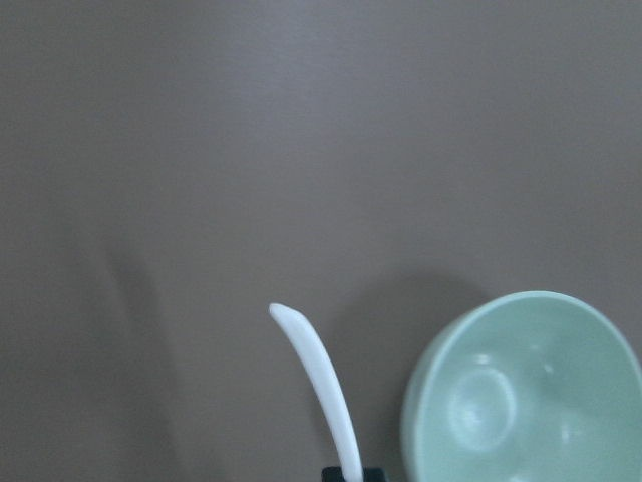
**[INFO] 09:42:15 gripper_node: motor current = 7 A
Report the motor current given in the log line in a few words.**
7 A

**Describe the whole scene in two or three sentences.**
A pale green, empty bowl or cup sits at the lower right on a plain grey-brown surface. A slim, curved white object extends up from the bottom edge beside it, with a small dark part at its base. Soft shadows fall across the otherwise bare surface.

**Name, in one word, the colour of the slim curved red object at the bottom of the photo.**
White

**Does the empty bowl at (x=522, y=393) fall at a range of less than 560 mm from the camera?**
Yes

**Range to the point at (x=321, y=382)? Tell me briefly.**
About 158 mm from the camera.

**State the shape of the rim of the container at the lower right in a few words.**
Round, seen as an oval

